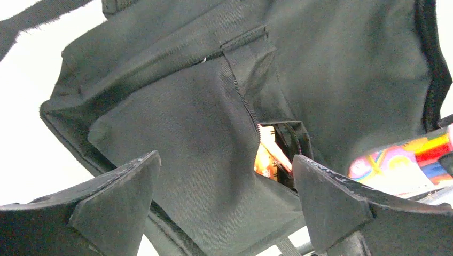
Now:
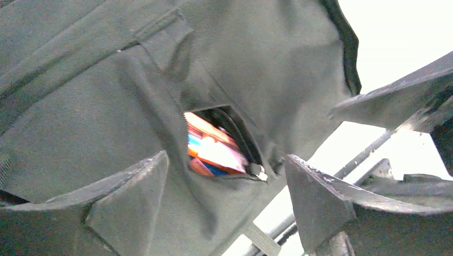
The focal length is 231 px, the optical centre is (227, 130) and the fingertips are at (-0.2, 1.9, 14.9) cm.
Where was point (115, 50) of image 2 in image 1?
[201, 58]
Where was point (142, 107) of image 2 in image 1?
[218, 114]
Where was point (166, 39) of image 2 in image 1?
[248, 54]
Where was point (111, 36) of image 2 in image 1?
[202, 45]
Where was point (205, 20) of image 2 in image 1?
[289, 39]
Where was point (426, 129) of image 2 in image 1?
out of view
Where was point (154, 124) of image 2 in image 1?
[227, 131]
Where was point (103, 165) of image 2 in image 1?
[177, 158]
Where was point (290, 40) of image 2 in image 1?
[370, 69]
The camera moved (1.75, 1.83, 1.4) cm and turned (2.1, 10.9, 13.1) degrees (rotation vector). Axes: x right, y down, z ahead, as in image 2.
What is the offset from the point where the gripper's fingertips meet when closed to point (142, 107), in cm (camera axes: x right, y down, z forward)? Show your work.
Match in image 1: (218, 114)
Lens distortion: small
Corrected for the turn = (218, 114) rotated by (-2.1, -10.9, -13.1) degrees = (171, 130)
Disparity in x = 171 − 142 = 29 px
Pixels from centre = 171 − 227 = -56 px
Depth = (focal length × move right − pixels from centre × move ahead) ÷ disparity = (231 × 1.75 − (-56) × 1.4) ÷ 29 = (404.25 − (-78.4)) ÷ 29 = 482.65 ÷ 29 = 16.6 cm
Right of the camera = (x − centre x) × depth ÷ focal length = (142 − 227) × 16.6 ÷ 231 = -6.1 cm
Down from the camera = (y − centre y) × depth ÷ focal length = (107 − 130) × 16.6 ÷ 231 = -1.7 cm
From the fingertips = (right, down, depth) − fingertips = (-6.1, -1.7, 16.6) − (-0.2, 1.9, 14.9) = (-5.9, -3.6, 1.7) cm
Would the fingertips close on that exact spot? no
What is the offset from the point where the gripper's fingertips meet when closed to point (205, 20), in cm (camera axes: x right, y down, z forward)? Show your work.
Match in image 1: (289, 39)
Lens distortion: small
Corrected for the turn = (289, 39) rotated by (-2.1, -10.9, -13.1) degrees = (223, 44)
Disparity in y = 44 − 20 = 24 px
Pixels from centre = 44 − 130 = -86 px
Depth = (focal length × move down − pixels from centre × move ahead) ÷ disparity = (231 × 1.83 − (-86) × 1.4) ÷ 24 = (422.73 − (-120.4)) ÷ 24 = 543.13 ÷ 24 = 22.6 cm
Right of the camera = (x − centre x) × depth ÷ focal length = (205 − 227) × 22.6 ÷ 231 = -2.2 cm
Down from the camera = (y − centre y) × depth ÷ focal length = (20 − 130) × 22.6 ÷ 231 = -10.8 cm
From the fingertips = (right, down, depth) − fingertips = (-2.2, -10.8, 22.6) − (-0.2, 1.9, 14.9) = (-2.0, -12.7, 7.7) cm
Would the fingertips close on that exact spot? no
